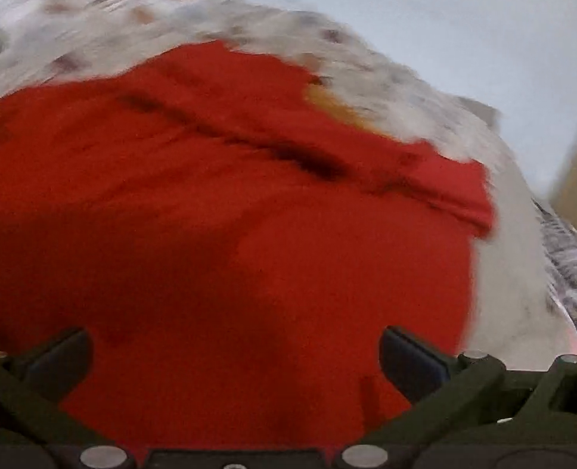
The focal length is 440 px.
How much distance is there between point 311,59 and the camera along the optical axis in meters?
0.712

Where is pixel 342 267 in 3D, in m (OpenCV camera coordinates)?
(0.029, 0.017, 0.236)

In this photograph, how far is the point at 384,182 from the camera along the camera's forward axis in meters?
0.344

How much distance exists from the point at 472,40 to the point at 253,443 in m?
1.603

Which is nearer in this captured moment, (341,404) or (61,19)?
(341,404)

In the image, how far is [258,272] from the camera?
216 millimetres

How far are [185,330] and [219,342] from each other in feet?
0.050

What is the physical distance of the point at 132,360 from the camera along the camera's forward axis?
6.72 inches

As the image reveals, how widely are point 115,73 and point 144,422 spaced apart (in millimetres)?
399

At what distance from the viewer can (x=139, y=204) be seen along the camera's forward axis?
0.237 m

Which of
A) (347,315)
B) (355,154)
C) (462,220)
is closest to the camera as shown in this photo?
(347,315)

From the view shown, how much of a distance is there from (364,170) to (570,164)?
1.438 meters

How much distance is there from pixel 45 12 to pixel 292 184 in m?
0.558

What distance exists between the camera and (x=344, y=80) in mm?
703

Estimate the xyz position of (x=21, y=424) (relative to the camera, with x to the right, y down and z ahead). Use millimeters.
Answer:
(-43, 32, 60)

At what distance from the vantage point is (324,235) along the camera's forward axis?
0.252 meters

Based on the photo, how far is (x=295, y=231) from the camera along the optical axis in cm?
24.6

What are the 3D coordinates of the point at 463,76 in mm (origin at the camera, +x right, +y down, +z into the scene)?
(645, -558, 1456)

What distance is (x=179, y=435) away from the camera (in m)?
0.166

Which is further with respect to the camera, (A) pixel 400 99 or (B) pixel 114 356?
(A) pixel 400 99

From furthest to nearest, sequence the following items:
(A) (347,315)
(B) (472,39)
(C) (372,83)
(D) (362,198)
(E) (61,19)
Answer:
1. (B) (472,39)
2. (C) (372,83)
3. (E) (61,19)
4. (D) (362,198)
5. (A) (347,315)

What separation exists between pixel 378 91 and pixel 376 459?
2.446ft

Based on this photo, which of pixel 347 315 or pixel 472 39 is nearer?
pixel 347 315
